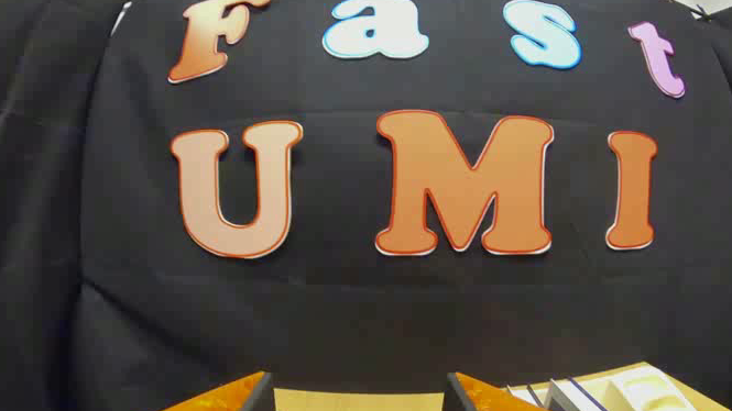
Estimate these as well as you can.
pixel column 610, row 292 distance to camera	68.6 cm
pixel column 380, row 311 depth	72.8 cm
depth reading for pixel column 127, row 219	76.9 cm
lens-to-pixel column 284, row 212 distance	72.4 cm
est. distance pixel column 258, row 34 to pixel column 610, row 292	111.0 cm
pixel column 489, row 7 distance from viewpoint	68.8 cm
